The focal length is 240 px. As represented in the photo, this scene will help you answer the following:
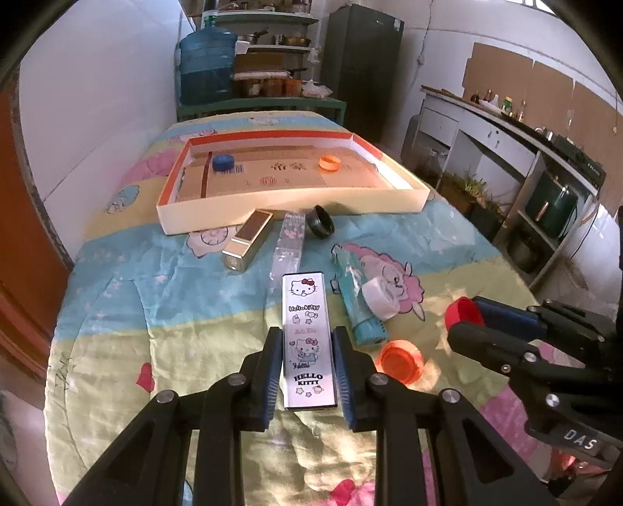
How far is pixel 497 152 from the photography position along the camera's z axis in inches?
30.83

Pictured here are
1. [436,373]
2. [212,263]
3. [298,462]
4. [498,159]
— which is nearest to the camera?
[298,462]

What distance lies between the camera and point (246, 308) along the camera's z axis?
0.517 ft

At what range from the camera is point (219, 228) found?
21.1 cm

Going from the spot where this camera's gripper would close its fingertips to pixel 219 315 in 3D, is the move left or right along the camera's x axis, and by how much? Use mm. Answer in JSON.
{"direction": "left", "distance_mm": 59}

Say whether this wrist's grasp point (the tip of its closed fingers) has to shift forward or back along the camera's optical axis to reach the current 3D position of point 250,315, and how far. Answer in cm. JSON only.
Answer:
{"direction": "forward", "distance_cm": 2.3}

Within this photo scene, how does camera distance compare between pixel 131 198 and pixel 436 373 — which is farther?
pixel 131 198

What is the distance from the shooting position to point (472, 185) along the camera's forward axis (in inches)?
44.16

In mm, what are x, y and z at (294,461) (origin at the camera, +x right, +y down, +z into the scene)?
(-7, 99, 95)

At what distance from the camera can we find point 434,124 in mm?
1114

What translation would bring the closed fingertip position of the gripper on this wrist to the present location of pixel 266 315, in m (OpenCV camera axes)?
(-0.027, -0.006, 0.025)

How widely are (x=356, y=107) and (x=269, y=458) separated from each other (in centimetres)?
238.5

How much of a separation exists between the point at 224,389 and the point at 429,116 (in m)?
1.663

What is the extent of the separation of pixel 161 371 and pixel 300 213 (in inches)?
6.60

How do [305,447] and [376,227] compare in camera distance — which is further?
[376,227]

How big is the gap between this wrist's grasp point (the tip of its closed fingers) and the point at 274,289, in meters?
0.053

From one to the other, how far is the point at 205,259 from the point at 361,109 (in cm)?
230.8

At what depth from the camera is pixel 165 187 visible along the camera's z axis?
19.8 centimetres

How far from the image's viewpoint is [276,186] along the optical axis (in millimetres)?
268

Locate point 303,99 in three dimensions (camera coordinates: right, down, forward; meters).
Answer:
(-0.020, -0.808, 0.908)

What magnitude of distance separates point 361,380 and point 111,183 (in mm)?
402

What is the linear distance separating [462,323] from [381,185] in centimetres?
25.1

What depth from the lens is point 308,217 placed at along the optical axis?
0.202 m

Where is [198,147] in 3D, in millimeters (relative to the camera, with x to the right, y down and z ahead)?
(-182, -207, 329)

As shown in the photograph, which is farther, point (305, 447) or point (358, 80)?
point (358, 80)

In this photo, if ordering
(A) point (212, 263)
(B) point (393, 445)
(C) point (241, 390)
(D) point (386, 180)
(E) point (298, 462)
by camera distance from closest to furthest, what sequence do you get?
1. (B) point (393, 445)
2. (C) point (241, 390)
3. (E) point (298, 462)
4. (A) point (212, 263)
5. (D) point (386, 180)

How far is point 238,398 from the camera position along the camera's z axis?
0.071 metres
